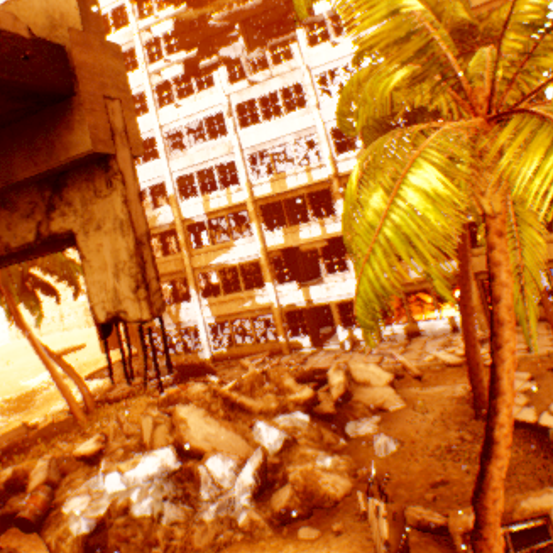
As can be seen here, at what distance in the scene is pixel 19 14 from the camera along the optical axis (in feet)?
9.17

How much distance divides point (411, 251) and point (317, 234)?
24.2 meters

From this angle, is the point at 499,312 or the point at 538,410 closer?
the point at 499,312

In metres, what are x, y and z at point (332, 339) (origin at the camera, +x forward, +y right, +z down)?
(31.12, 2.80, 3.09)

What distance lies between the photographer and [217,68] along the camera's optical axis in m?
30.1

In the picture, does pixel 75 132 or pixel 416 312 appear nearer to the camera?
pixel 75 132

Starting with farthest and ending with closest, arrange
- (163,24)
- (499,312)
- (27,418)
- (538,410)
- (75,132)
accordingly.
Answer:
(27,418) → (163,24) → (538,410) → (499,312) → (75,132)

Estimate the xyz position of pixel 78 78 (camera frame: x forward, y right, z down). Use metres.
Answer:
(2.56, -1.02, -1.02)

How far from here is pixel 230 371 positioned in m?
29.9

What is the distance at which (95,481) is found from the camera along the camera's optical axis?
45.3 ft

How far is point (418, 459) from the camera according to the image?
1490 centimetres

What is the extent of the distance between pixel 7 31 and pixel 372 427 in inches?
638

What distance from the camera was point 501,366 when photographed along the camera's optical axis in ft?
21.5

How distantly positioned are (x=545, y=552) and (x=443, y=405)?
726cm

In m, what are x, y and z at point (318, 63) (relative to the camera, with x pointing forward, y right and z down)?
(27.82, 2.18, -11.46)

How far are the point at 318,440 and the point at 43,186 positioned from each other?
46.7 ft

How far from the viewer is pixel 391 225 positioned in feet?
17.6

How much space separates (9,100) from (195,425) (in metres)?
14.0

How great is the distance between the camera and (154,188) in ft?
127

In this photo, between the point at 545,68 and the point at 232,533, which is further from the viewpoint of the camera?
the point at 232,533

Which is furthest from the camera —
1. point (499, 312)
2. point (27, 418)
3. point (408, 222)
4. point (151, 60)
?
point (151, 60)

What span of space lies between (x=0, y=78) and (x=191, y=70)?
33386 millimetres

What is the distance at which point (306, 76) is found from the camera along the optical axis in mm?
28004
